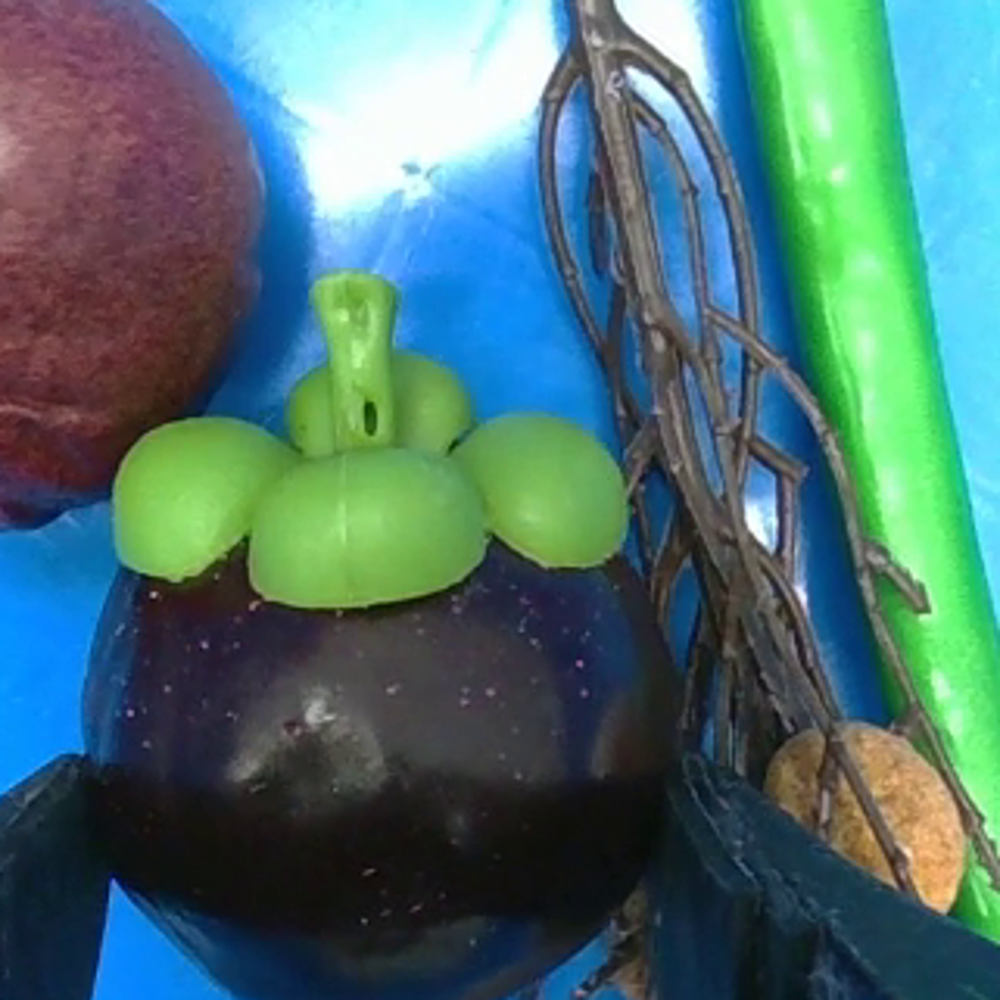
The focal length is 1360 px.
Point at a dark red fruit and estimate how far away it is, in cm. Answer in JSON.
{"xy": [378, 774], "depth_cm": 12.0}
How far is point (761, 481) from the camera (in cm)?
16.9
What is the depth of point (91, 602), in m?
0.18
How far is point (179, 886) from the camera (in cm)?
12.7
